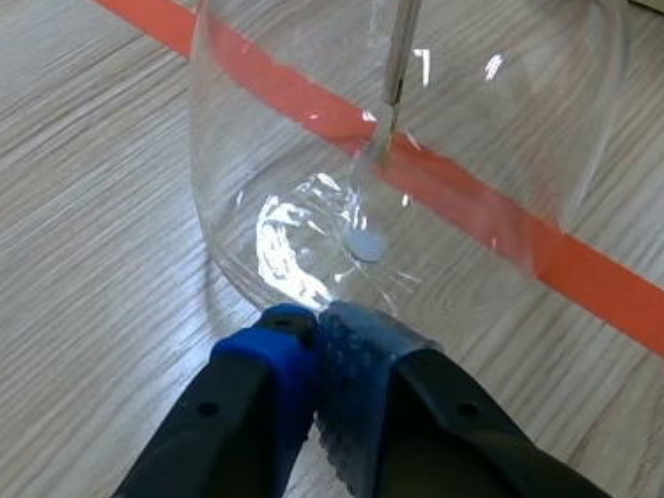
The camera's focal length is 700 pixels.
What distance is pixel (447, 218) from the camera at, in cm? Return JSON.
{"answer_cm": 20.1}
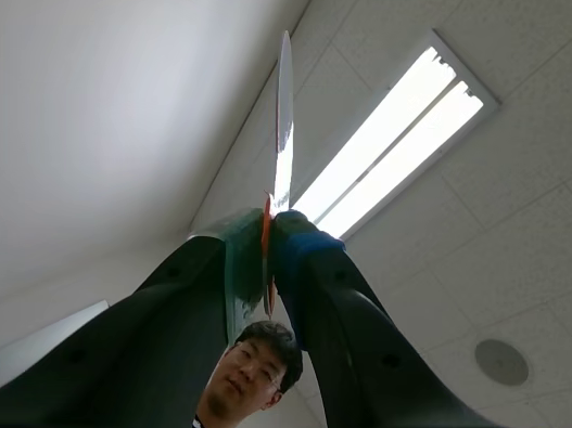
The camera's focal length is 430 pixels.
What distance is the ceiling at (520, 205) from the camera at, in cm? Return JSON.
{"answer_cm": 118.0}
